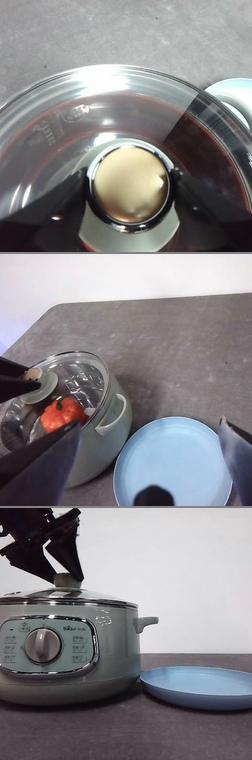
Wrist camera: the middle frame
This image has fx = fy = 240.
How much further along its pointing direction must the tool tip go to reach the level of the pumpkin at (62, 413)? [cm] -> 27.5 cm
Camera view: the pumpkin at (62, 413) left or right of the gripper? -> Left
